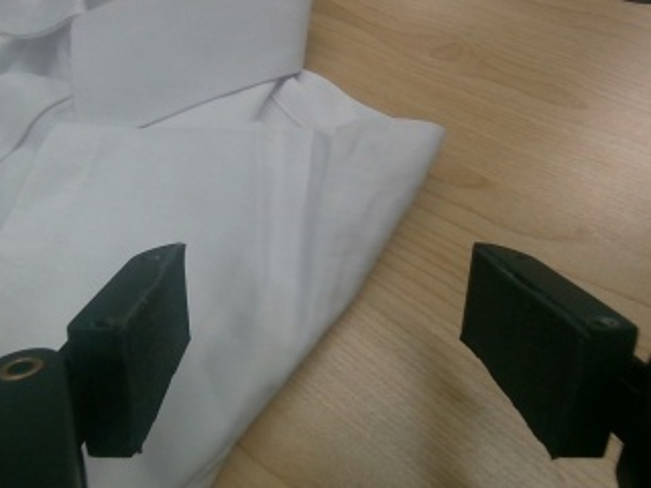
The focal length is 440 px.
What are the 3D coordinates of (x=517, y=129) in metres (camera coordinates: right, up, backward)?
(0.071, 0.043, -0.170)

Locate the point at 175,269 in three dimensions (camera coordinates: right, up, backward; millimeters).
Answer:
(-29, -5, -83)

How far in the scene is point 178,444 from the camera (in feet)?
0.31

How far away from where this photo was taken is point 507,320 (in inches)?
3.29

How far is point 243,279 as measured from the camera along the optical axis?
0.12 meters

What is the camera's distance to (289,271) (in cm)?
11.8

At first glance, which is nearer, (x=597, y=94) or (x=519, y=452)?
(x=519, y=452)

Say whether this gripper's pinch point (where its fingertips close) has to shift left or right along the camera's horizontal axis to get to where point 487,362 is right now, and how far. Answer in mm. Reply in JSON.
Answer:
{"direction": "right", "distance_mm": 32}

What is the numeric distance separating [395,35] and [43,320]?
0.593 feet

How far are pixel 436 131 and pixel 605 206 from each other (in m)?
0.06

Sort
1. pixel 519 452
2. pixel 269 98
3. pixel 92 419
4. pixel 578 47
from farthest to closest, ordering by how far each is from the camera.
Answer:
pixel 578 47 → pixel 269 98 → pixel 519 452 → pixel 92 419

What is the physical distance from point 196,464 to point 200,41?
0.14 m

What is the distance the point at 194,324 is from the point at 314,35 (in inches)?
5.90

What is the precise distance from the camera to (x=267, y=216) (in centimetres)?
12.7

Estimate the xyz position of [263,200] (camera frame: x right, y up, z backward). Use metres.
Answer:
(-0.019, 0.013, -0.130)

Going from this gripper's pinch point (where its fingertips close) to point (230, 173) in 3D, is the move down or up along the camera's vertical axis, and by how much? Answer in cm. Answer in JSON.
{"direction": "up", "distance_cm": 2.8}

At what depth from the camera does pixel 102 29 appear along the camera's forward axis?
0.499 feet

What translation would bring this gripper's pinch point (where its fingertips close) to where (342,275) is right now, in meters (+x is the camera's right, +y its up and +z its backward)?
(0.005, -0.002, -0.007)

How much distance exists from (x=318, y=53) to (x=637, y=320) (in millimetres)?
152

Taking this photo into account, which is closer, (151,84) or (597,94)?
(151,84)

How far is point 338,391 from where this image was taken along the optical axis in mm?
117

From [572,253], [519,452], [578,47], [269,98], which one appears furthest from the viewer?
[578,47]

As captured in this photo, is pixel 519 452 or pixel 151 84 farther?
pixel 151 84

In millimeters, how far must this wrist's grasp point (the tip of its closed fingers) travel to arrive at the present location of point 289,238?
16

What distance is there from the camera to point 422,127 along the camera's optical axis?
13.9 centimetres

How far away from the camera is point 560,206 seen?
0.494 feet

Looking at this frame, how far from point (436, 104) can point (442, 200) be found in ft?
0.16
